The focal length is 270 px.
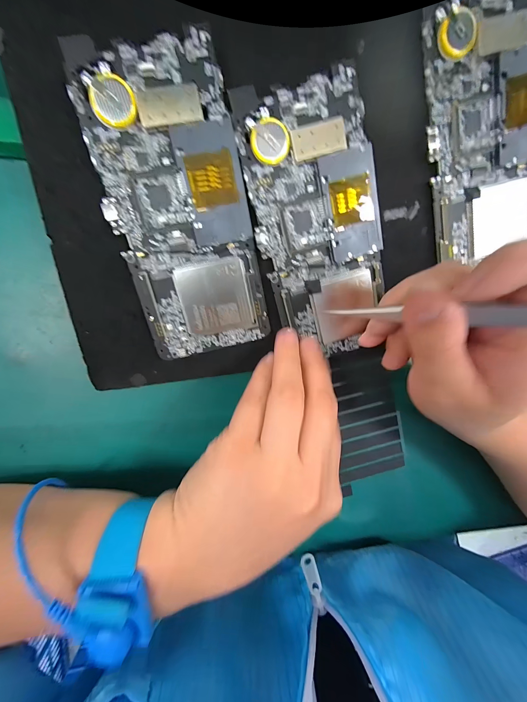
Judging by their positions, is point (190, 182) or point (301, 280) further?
point (301, 280)

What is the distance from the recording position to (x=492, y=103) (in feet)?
0.507

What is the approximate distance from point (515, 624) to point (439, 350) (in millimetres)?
176

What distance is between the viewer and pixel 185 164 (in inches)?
5.42

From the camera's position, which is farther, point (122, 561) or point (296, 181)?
point (296, 181)

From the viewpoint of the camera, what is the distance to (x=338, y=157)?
0.150 metres

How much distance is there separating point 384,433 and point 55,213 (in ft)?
0.888

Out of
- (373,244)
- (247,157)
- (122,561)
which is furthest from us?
(373,244)

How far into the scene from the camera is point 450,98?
0.152m

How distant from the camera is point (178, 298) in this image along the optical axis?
16.0 centimetres

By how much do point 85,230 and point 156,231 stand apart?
0.120 ft

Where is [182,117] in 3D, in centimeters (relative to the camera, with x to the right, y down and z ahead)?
(-4.0, -11.6, 13.2)

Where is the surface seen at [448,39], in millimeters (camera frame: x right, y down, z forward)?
(98, -166, 142)

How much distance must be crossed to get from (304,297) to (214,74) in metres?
0.121

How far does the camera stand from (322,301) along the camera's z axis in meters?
0.172

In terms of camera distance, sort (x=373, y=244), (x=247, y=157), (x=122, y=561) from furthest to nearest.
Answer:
(x=373, y=244) → (x=247, y=157) → (x=122, y=561)

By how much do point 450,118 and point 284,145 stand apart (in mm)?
101

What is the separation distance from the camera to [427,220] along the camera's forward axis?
0.570 ft

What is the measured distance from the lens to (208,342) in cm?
17.1

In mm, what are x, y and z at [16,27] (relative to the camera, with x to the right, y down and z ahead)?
(-111, -145, 119)

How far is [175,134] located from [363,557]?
30.4 cm

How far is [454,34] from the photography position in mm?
141

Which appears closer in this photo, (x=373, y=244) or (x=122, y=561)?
(x=122, y=561)
